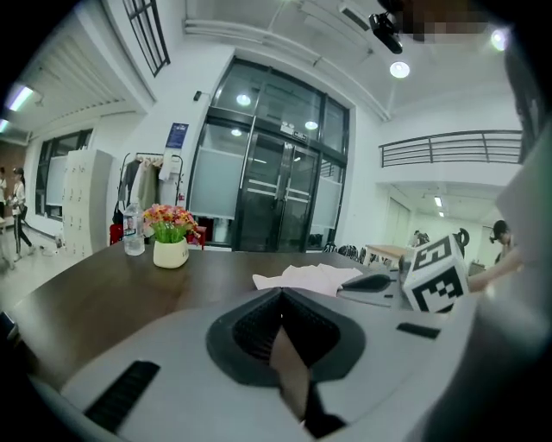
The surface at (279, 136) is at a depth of 244 cm.
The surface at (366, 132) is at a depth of 297 cm.
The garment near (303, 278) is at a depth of 43 cm.
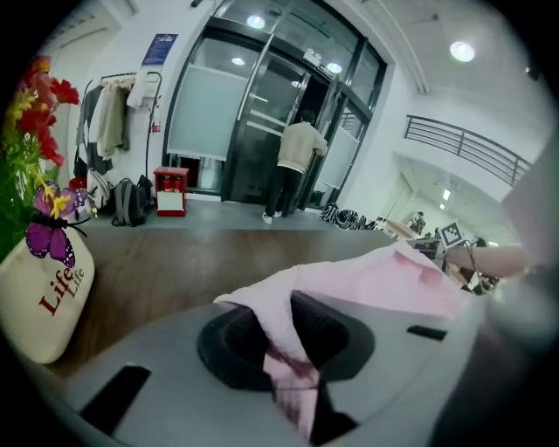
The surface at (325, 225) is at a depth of 257 cm.
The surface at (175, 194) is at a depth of 119 cm.
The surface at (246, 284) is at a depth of 14 cm.
